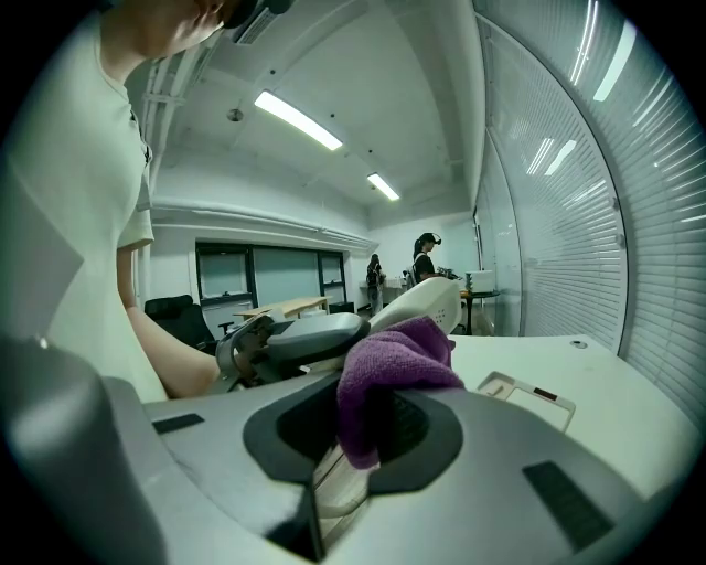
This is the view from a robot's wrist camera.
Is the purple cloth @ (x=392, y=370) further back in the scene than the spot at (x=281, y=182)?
no
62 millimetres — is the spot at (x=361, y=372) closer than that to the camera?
no
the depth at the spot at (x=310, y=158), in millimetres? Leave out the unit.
2672
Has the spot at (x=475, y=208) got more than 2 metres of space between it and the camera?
yes
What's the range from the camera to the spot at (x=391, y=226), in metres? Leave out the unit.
4.711
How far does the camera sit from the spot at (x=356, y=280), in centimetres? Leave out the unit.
479.0
